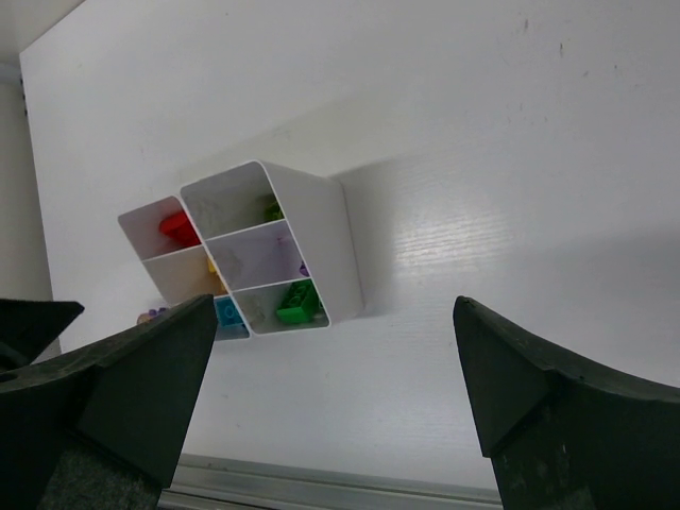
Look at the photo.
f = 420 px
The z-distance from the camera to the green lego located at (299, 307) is 16.4 inches.
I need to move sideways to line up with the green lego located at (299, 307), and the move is 1.8 inches to the left.
